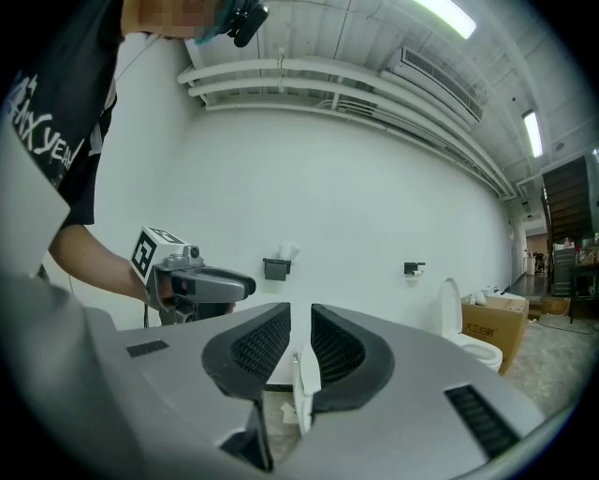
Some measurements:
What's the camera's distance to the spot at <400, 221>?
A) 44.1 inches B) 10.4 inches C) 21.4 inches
A)
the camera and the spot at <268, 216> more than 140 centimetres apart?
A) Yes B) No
B)
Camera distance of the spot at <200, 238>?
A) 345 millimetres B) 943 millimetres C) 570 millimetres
B)
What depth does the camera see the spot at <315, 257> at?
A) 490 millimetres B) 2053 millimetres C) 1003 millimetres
C)
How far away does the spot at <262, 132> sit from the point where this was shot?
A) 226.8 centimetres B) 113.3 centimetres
B)
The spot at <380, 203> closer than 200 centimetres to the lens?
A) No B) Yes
B)
